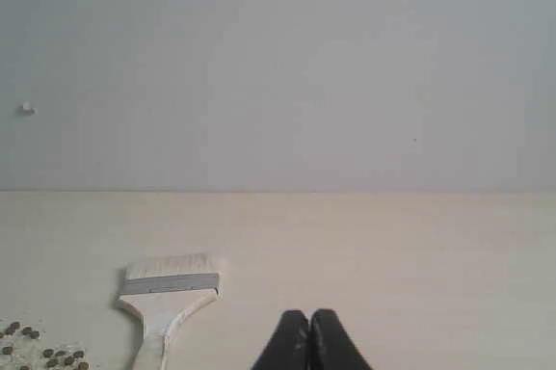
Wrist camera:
The paint brush at <160, 332>, left or right of the fingertips, and how much?
A) 12.8 cm to the right B) 12.8 cm to the left
Answer: B
what's the forward distance to the paint brush at <160, 332> from the fingertips along the gripper's pointing direction
A) 15.9 cm B) 43.7 cm C) 26.4 cm
Answer: C
